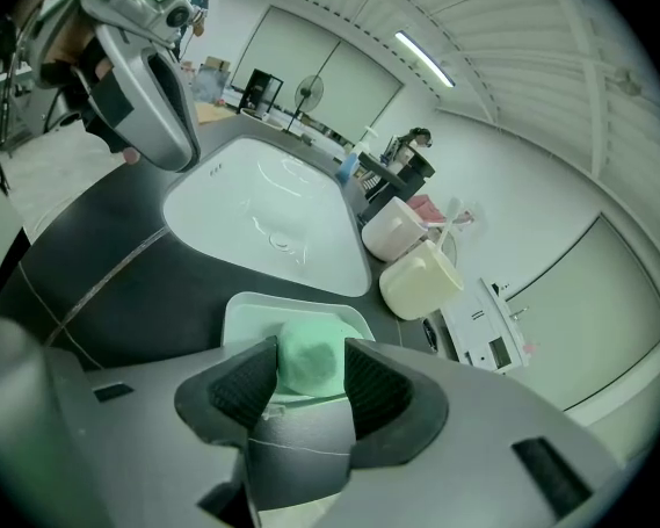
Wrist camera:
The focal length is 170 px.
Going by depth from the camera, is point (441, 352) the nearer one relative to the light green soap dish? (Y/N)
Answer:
N.
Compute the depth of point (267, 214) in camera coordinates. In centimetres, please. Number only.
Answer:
40.6
